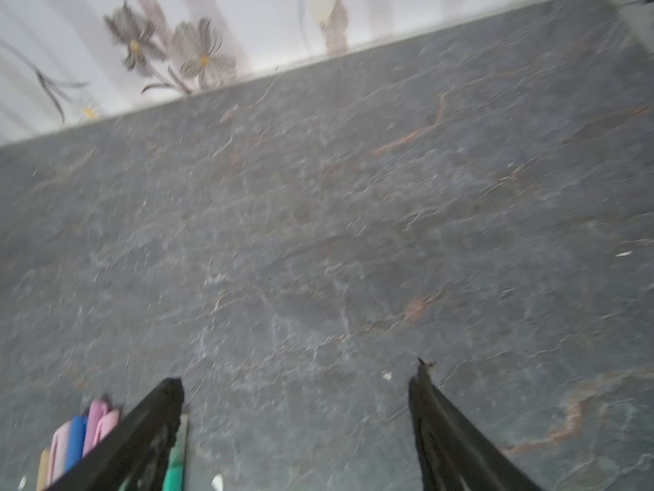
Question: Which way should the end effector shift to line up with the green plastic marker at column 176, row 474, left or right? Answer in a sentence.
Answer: To center on the green plastic marker at column 176, row 474, the arm must translate left.

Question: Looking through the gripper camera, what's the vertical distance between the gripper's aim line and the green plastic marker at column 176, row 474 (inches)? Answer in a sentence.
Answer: In the tool frame, the up-or-down offset from the tool line to the green plastic marker at column 176, row 474 is 8 inches down.

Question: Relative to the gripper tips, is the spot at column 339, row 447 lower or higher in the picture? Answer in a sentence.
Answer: The spot at column 339, row 447 is lower in the picture.

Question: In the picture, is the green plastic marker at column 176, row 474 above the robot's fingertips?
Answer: No.

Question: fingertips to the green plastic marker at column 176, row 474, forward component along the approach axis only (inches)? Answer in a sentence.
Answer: To be level with the green plastic marker at column 176, row 474, the gripper must still advance 3 inches.

